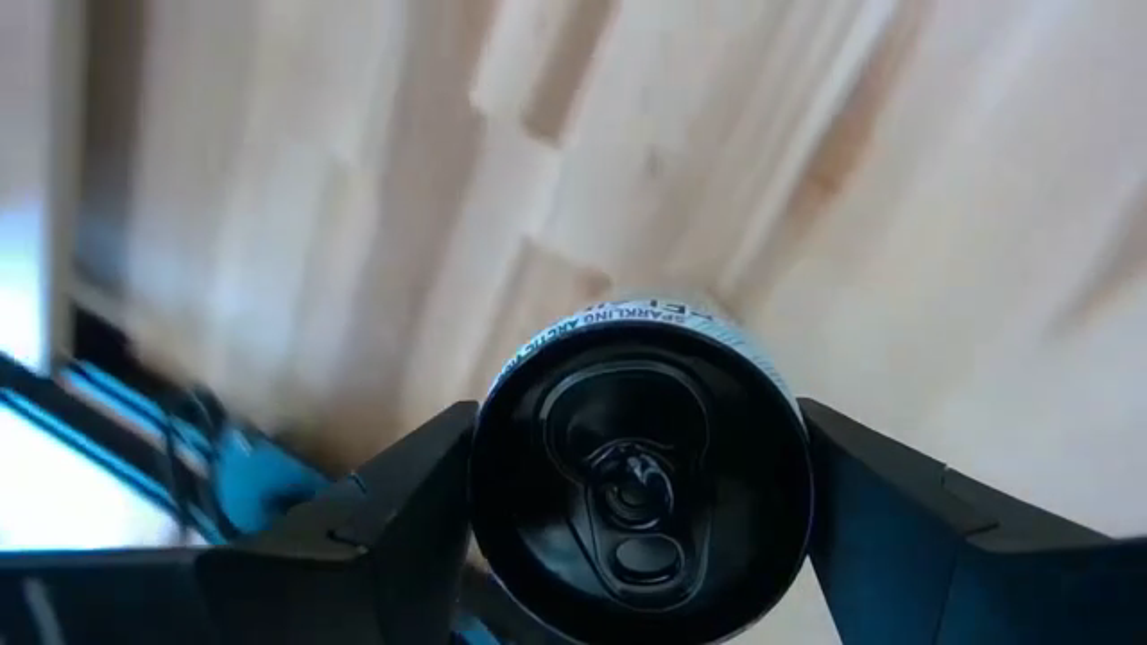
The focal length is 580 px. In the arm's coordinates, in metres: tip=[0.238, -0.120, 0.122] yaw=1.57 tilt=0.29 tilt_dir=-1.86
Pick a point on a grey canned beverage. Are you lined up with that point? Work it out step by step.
Grey canned beverage: at (642, 472)
Where the gripper would land: (631, 428)
Gap right in the image ≈ 0.006 m
Gap up in the image ≈ 0.003 m
Image right, in the arm's axes = (cos(yaw), sin(yaw)) = (cos(1.57), sin(1.57)) = (0.001, 1.000)
Image up, in the arm's axes = (-sin(yaw), cos(yaw)) = (-1.000, 0.001)
Move = gap right × image right + gap up × image up = 0.006 × (0.001, 1.000) + 0.003 × (-1.000, 0.001) = (-0.003, 0.006) m
New position = tip + move = (0.238, -0.120) + (-0.003, 0.006) = (0.235, -0.114) m
Distance to move = √((-0.003)² + 0.006²) = 0.007 m
Lined up (within 0.02 m)? 0.007 < 0.02, so yes
